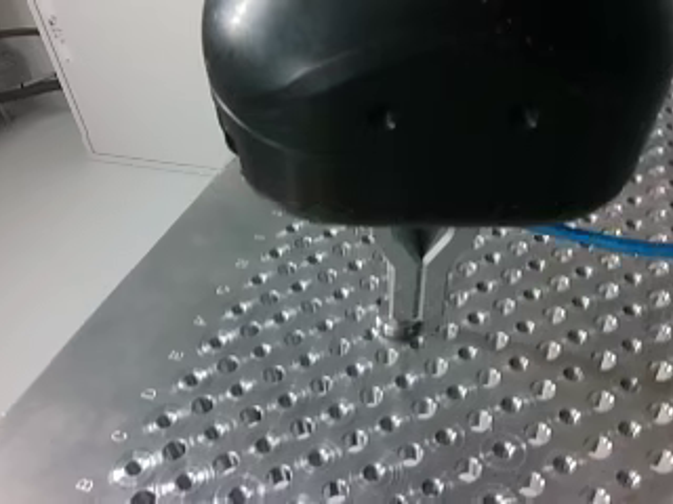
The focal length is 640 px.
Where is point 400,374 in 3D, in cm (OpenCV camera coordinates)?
(2.5, 4.7, 24.4)

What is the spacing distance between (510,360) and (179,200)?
1373 mm

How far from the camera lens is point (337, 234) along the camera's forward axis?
0.314 metres

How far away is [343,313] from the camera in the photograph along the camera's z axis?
0.272 meters

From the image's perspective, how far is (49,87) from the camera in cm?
184.4

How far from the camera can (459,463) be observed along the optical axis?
0.213 m

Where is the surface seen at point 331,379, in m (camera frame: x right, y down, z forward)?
(-0.002, 0.049, 0.247)

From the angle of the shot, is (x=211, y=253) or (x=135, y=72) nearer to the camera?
(x=211, y=253)

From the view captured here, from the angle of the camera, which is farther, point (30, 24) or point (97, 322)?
point (30, 24)

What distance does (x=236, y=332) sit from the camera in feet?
0.887

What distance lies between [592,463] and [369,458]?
0.074 m

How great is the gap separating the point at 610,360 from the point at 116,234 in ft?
4.435

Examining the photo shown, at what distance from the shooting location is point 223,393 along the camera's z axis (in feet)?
0.808

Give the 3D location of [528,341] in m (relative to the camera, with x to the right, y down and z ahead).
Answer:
(0.076, 0.035, 0.250)

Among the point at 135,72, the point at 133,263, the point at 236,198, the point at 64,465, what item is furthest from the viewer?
the point at 135,72

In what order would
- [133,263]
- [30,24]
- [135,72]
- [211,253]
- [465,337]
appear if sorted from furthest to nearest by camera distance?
[30,24]
[135,72]
[133,263]
[211,253]
[465,337]

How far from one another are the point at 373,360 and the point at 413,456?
46mm

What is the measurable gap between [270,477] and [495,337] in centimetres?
10.3

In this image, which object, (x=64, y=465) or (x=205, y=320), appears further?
(x=205, y=320)

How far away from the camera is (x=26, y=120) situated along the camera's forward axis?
6.267ft

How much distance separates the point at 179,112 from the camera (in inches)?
59.51

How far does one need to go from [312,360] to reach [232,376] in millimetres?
32

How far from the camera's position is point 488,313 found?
263mm
